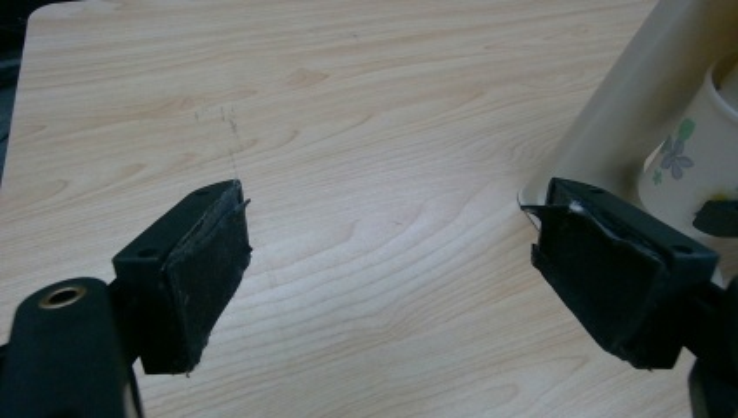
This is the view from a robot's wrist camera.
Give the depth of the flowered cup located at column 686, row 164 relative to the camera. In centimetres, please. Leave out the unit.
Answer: 19.3
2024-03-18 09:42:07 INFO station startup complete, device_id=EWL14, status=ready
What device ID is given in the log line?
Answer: EWL14
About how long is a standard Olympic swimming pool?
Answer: A standard Olympic swimming pool is 50 metres long.
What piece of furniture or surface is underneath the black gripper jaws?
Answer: A light wood-grain tabletop.
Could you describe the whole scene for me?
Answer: Two black gripper jaws with worn, ragged-edged pads reach in from either side over a pale wood-grain surface. On the right there is a smooth, pale object and a light cup with a flower design. Most of the surface between the jaws is bare.
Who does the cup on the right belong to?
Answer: The photo doesn't show who owns the cup, so I can't tell.
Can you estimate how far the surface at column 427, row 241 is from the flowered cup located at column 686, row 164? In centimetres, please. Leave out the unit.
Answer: 14.8
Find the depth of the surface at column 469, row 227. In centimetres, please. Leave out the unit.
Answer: 27.2
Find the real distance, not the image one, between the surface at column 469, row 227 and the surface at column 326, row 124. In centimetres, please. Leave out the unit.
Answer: 14.4
